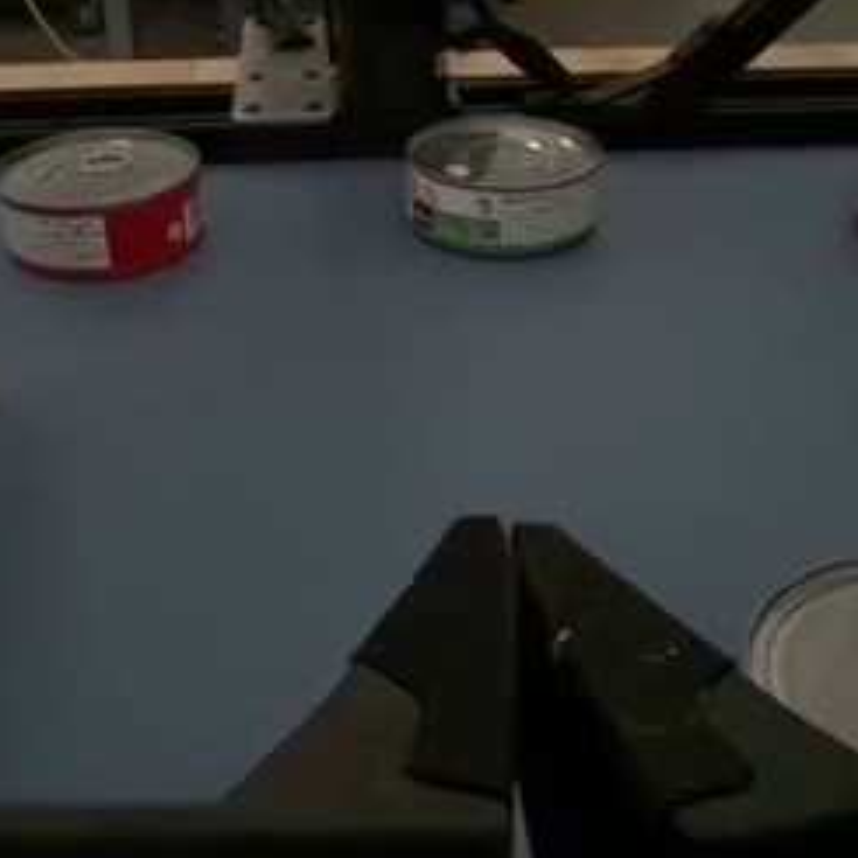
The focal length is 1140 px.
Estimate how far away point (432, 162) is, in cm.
47.9
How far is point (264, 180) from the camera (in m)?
0.54
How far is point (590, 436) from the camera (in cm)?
36.6
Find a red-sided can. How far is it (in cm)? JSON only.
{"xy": [99, 194], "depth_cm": 44.6}
